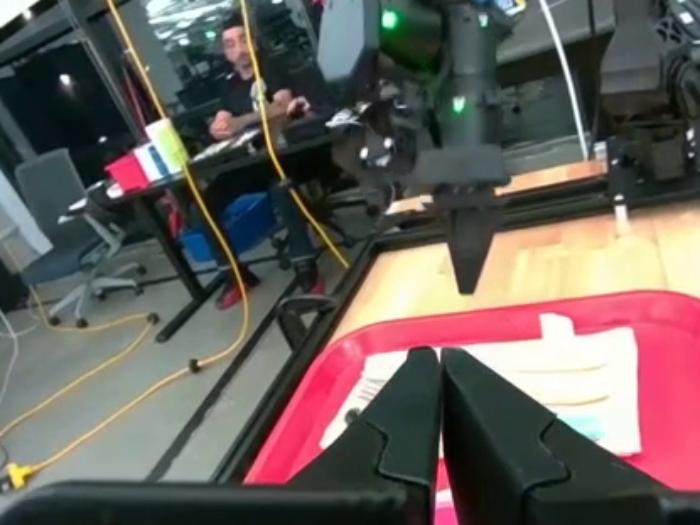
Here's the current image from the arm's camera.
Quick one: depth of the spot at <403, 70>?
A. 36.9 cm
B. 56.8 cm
A. 36.9 cm
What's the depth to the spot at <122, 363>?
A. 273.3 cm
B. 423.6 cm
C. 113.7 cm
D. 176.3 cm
A. 273.3 cm
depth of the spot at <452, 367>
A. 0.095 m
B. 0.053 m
A. 0.095 m
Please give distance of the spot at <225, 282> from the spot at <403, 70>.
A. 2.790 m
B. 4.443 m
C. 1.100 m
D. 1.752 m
A. 2.790 m
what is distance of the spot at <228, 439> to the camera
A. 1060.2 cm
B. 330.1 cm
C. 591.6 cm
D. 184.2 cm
D. 184.2 cm
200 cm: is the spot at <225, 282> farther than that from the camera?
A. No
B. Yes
B. Yes
